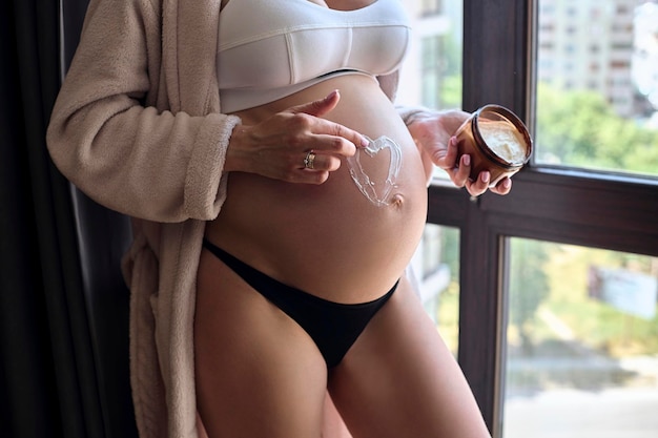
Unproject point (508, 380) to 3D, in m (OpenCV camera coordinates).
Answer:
(0.39, 0.35, 1.76)

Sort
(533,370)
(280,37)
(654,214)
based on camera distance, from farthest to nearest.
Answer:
1. (533,370)
2. (654,214)
3. (280,37)

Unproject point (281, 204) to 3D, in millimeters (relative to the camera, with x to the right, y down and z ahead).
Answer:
(-70, -22, 1181)

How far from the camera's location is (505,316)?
1.71 m

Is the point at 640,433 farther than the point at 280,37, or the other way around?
the point at 640,433

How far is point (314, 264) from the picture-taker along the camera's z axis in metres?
1.19

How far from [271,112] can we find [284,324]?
322 millimetres

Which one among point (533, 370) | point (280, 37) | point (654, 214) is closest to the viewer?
point (280, 37)

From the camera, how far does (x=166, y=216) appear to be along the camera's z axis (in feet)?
3.93

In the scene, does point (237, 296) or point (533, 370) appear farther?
point (533, 370)

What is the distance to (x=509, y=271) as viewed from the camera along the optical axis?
5.55ft

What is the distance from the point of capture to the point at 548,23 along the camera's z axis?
1.56 metres

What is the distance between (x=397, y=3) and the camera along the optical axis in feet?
4.28

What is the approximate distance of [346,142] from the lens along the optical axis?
110cm

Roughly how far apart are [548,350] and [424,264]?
0.38 meters

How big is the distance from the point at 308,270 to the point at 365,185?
0.15m

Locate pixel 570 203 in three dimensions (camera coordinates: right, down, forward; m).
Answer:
(0.46, -0.03, 1.52)

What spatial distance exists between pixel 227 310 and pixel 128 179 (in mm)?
244

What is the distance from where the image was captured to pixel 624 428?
5.47 feet

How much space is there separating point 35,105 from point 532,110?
941mm

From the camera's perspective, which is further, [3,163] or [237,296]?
[3,163]

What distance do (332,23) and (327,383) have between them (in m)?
0.58

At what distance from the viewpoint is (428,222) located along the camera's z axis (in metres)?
1.76
